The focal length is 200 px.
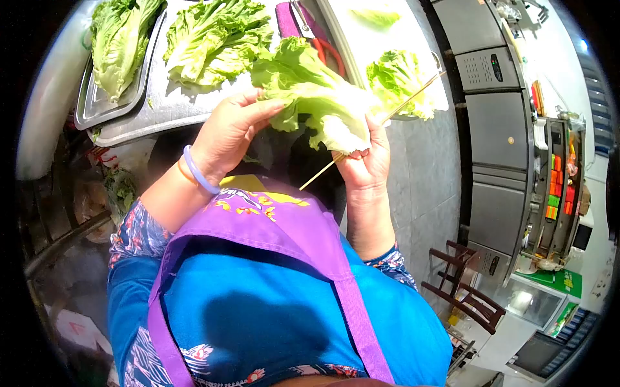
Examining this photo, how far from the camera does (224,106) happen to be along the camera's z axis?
0.626 feet

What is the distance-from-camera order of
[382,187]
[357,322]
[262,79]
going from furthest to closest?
1. [382,187]
2. [262,79]
3. [357,322]

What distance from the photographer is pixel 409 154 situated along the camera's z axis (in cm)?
125.1

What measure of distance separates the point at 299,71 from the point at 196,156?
0.155 metres

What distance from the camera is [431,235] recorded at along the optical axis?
1.597 metres

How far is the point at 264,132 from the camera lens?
2.810ft

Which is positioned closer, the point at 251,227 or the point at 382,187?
the point at 251,227

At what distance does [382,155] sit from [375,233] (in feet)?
0.412

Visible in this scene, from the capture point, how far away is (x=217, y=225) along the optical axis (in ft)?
0.473

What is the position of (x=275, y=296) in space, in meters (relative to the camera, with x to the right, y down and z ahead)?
(-0.038, 0.089, 0.158)

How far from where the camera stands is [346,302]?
0.171 metres

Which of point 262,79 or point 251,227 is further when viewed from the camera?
point 262,79

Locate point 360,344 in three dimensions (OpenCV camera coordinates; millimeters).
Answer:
(38, 133, 138)

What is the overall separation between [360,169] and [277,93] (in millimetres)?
146

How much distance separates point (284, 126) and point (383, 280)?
227mm

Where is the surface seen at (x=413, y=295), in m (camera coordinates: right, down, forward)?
(0.119, 0.125, 0.206)

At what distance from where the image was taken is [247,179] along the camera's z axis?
0.404m

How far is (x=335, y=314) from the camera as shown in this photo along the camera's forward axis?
166mm

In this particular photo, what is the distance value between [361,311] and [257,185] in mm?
325

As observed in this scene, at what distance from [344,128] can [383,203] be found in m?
0.128

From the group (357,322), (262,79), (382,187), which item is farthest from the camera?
(382,187)

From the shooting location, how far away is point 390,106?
30.4cm
